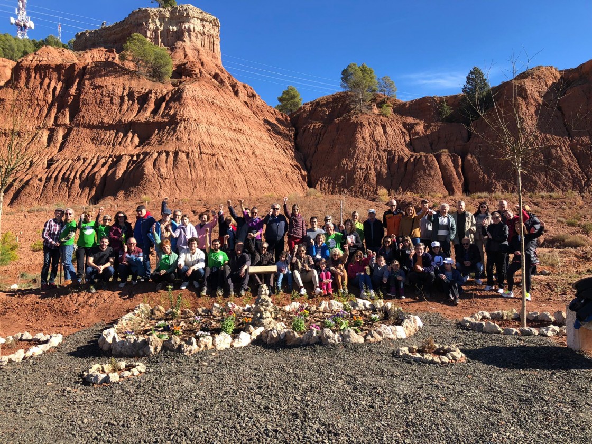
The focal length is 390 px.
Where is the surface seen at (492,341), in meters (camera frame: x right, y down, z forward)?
(3.27, 1.99, 6.41)

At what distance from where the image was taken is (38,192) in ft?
100

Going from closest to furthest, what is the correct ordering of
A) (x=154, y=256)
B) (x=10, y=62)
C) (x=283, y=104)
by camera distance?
(x=154, y=256) < (x=10, y=62) < (x=283, y=104)

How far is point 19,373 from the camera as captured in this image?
5613 mm

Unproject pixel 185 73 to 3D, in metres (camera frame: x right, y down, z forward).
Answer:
(-11.65, -15.59, 40.56)

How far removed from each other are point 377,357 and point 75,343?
5.24m

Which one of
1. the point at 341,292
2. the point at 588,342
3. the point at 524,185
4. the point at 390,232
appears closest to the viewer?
the point at 588,342

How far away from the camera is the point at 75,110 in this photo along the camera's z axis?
34750 millimetres

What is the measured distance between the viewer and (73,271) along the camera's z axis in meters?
10.0

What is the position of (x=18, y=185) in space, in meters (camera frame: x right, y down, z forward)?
(-5.40, -0.71, 7.49)

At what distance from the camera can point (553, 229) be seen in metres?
20.4

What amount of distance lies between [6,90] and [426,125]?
39.5 m

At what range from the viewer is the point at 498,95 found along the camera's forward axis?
35.6 meters

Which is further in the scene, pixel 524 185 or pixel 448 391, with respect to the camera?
pixel 524 185

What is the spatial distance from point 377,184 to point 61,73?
31.4 meters

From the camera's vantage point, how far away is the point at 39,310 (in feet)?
29.5

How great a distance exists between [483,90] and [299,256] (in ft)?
114

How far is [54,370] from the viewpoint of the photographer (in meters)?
5.64

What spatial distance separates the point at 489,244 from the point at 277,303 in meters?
5.46

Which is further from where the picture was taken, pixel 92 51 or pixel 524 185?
pixel 92 51

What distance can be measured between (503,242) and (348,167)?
28.0 metres

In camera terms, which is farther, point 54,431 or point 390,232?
point 390,232

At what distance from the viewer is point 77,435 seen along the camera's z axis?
12.7 feet
